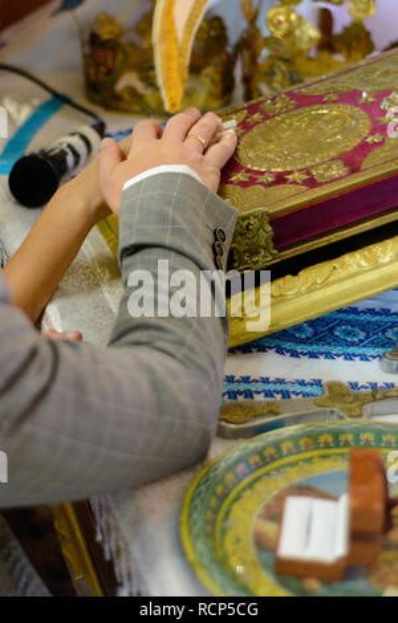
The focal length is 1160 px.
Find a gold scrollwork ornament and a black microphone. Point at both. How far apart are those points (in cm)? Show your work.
Gold scrollwork ornament: at (252, 243), depth ~ 114.1 cm
Black microphone: at (52, 166), depth ~ 137.9 cm
Offset in the image plane ~ 25.0 cm
Depth offset = 137.9 - 114.1 = 23.8 cm
Total distance = sqrt(offset in the image plane**2 + depth offset**2) = sqrt(25.0**2 + 23.8**2) = 34.5 cm
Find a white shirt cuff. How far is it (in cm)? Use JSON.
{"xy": [162, 171], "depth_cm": 103.4}
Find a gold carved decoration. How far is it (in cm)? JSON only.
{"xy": [303, 137], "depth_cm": 123.7}
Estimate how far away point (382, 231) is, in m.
1.17
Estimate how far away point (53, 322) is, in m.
1.16
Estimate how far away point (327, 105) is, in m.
1.28
